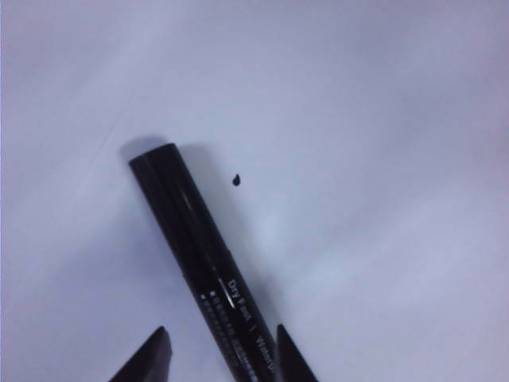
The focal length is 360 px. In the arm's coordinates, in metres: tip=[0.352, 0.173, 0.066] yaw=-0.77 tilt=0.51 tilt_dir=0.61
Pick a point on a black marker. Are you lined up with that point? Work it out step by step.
Black marker: at (211, 274)
Spot straight below the gripper: (225, 310)
Offset right in the image: about -0.005 m
Offset up in the image: about 0.011 m
Image right, in the arm's axes = (cos(yaw), sin(yaw)) = (cos(-0.77), sin(-0.77)) = (0.718, -0.696)
Image up, in the arm's axes = (-sin(yaw), cos(yaw)) = (0.696, 0.718)
Move = offset right * image right + offset up * image up = -0.005 * (0.718, -0.696) + 0.011 * (0.696, 0.718) = (0.004, 0.011) m
Target = tip + move = (0.352, 0.173) + (0.004, 0.011) = (0.356, 0.184) m
Length of the move = sqrt(0.004^2 + 0.011^2) = 0.012 m
Lined up (within 0.02 m)? 0.012 < 0.02, so yes
